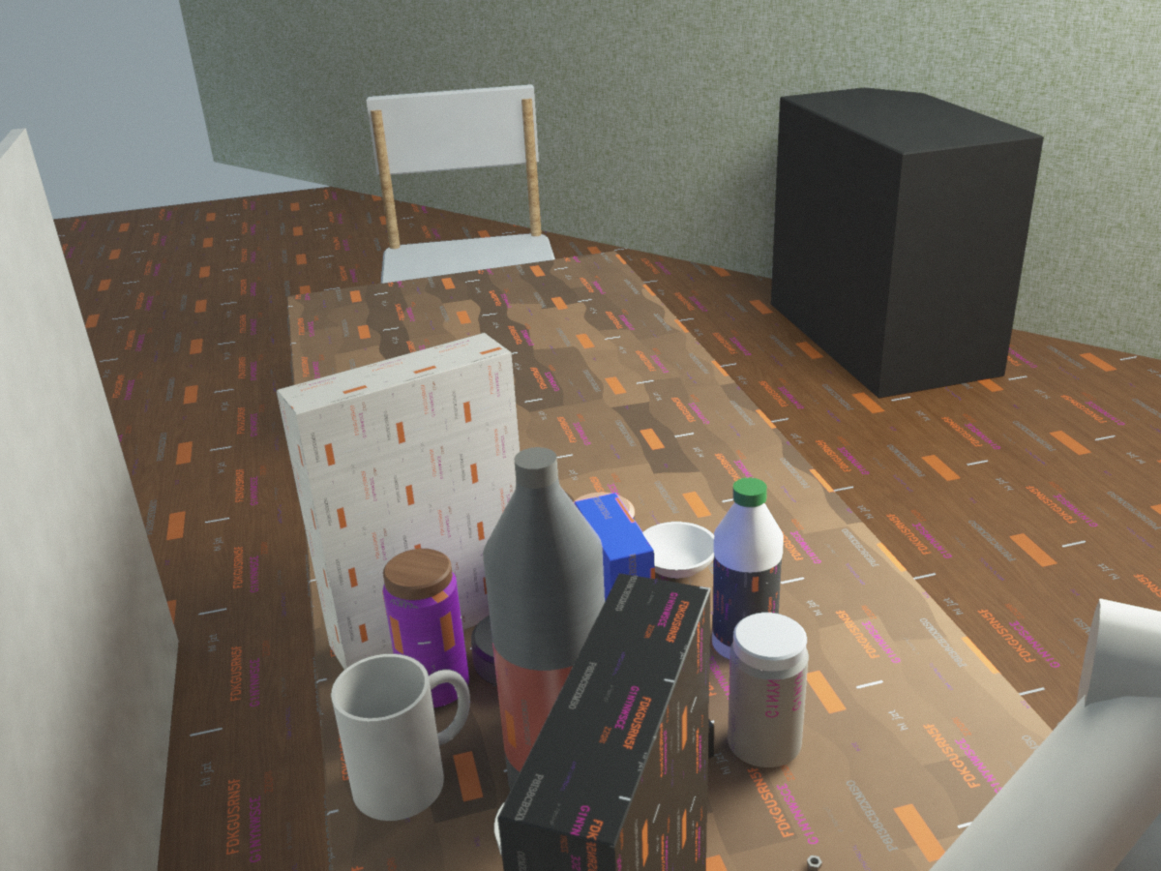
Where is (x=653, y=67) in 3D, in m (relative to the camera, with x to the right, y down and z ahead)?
(0.254, -1.280, 3.710)

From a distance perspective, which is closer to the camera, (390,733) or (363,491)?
(390,733)

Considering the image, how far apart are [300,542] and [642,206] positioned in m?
2.07

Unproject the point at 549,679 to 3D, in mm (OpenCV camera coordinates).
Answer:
(-23, 181, 790)

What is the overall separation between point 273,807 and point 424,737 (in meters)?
1.09

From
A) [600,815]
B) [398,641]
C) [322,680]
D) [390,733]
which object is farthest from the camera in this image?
[322,680]

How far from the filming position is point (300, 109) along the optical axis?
4.97 metres

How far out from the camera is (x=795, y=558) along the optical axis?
114.9 cm

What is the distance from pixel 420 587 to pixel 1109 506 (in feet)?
6.71

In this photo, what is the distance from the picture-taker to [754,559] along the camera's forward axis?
952 millimetres

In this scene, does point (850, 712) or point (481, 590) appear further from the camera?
point (481, 590)

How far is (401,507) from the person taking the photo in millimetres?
972

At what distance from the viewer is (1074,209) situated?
3053 millimetres

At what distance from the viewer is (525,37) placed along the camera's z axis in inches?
157.23

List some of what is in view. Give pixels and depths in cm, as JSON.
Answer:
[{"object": "bowl", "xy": [680, 549], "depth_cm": 116.6}, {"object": "box", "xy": [401, 477], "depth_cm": 95.8}]

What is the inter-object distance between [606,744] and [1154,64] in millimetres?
2918

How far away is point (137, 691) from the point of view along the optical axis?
5.802ft

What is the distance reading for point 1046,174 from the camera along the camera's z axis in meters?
3.06
